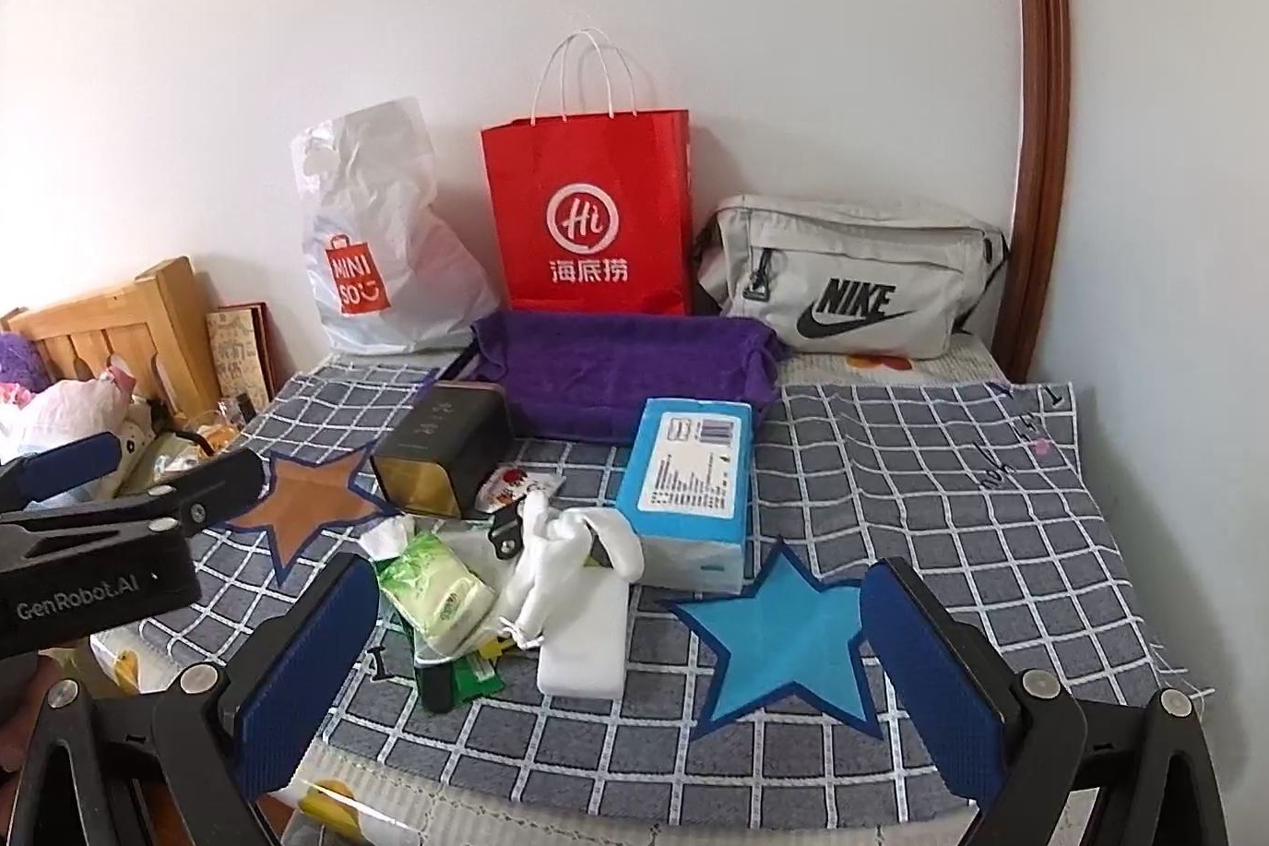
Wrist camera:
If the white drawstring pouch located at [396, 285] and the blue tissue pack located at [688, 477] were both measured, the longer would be the white drawstring pouch.
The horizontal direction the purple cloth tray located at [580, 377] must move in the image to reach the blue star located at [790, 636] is right.
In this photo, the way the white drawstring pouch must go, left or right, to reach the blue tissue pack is right.
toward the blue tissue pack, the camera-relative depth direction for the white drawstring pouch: closer
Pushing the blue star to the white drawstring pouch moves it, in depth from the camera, farther
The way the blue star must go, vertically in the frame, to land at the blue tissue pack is up.
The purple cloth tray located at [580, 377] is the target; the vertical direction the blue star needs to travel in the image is up.
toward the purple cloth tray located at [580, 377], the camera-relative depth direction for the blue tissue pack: farther
